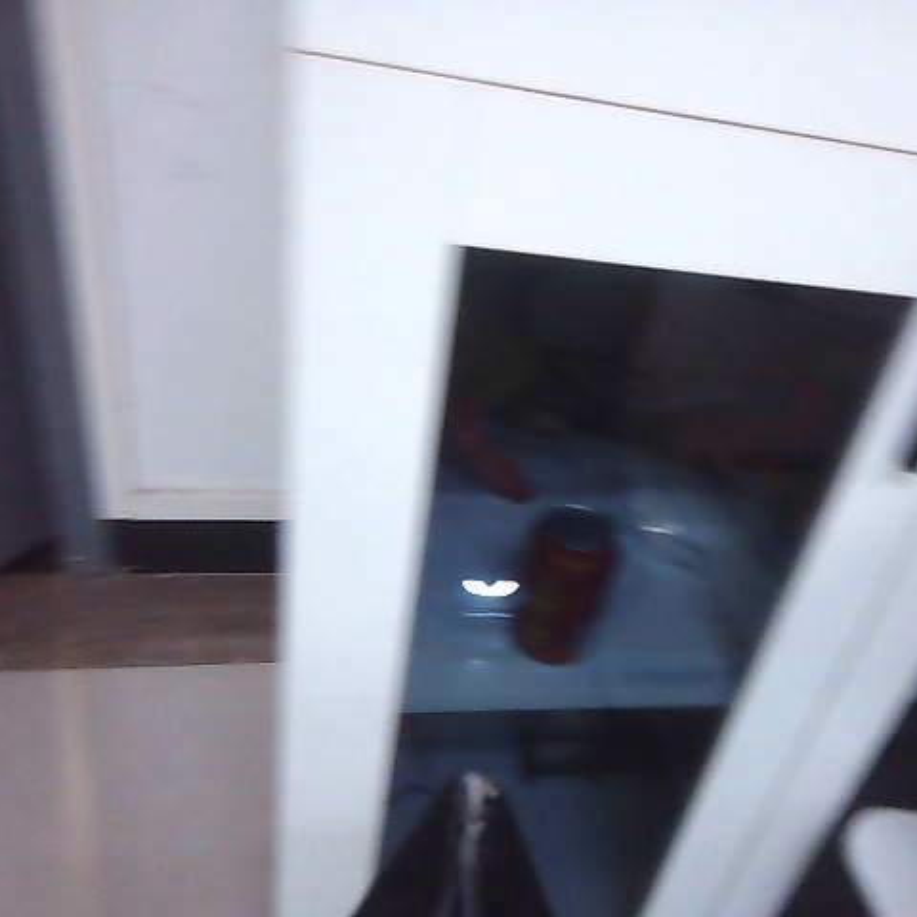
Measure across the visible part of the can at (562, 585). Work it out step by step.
Physical span ≈ 6.2 cm
Edges: (520, 575), (603, 596)
Span in pixels = √((603 − 520)² + (596 − 575)²) = 86 px
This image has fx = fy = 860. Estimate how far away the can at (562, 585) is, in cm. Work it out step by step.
Depth = focal length × physical span / span in pixels = 860 × 6.2 / 86 = 62.0 cm
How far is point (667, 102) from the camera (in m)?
0.38
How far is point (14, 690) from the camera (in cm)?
113.1
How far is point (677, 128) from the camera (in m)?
0.39
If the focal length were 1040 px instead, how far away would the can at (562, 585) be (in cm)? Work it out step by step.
Depth = focal length × physical span / span in pixels = 1040 × 6.2 / 86 = 75.0 cm
